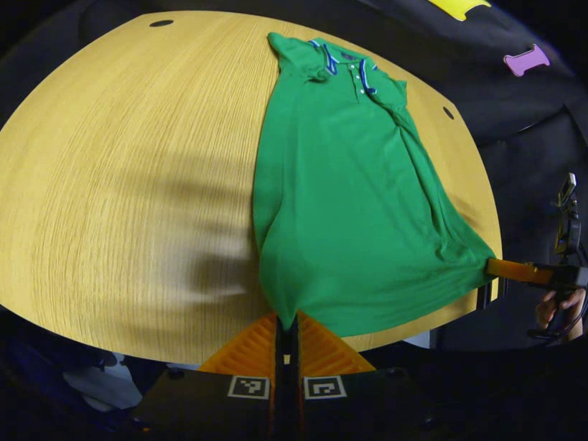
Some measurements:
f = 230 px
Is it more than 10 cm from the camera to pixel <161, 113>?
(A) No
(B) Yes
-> B
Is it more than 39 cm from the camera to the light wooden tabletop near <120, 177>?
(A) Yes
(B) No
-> B
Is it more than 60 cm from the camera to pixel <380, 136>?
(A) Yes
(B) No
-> B
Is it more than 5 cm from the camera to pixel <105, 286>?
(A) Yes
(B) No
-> A
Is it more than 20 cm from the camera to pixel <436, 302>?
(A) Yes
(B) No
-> A
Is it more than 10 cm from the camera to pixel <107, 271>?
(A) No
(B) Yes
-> B
